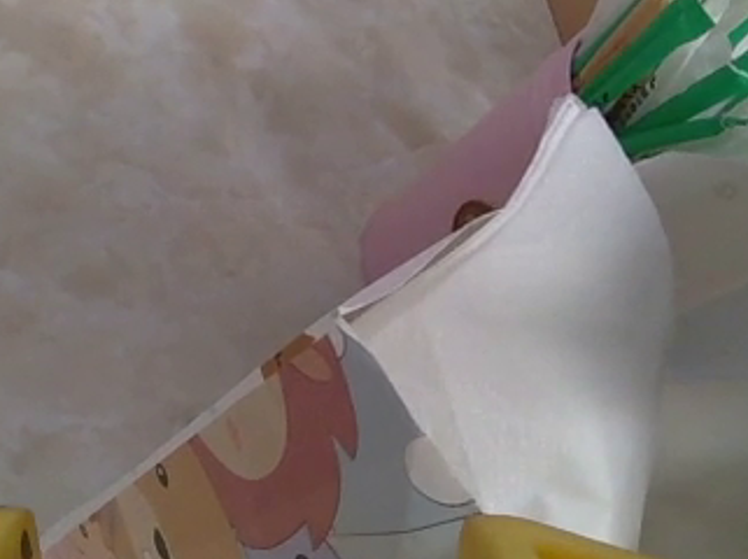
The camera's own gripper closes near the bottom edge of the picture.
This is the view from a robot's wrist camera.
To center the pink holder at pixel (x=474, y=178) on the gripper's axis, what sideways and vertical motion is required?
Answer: Right 3.8 inches, then down 3.3 inches.
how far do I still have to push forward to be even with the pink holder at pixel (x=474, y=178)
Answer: 11.6 inches.
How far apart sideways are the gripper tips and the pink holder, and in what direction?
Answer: Right 3.8 inches.
